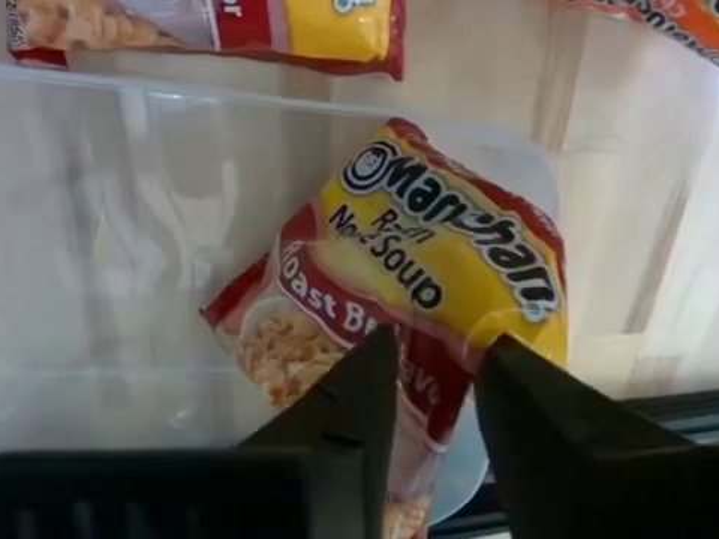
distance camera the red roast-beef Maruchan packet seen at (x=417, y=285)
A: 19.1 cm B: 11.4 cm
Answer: B: 11.4 cm
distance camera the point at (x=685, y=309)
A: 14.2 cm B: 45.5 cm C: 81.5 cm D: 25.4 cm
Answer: D: 25.4 cm
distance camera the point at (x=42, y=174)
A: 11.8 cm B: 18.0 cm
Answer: B: 18.0 cm
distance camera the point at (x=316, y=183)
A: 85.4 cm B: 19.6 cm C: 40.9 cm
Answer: B: 19.6 cm
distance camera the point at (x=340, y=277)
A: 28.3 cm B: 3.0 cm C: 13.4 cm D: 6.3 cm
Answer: C: 13.4 cm
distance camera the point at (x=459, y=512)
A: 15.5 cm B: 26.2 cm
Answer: B: 26.2 cm
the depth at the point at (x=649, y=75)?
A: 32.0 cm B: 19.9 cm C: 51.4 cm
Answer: B: 19.9 cm
